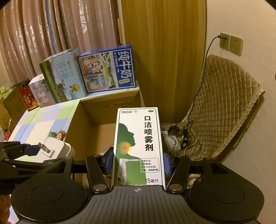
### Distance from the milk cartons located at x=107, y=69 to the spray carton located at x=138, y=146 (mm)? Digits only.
568

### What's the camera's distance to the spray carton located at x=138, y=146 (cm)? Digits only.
12.7

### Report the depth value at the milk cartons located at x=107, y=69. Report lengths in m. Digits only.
0.598

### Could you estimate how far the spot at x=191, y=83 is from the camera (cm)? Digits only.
82.2

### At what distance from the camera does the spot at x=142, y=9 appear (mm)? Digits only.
480

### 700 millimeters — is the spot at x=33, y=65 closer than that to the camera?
no

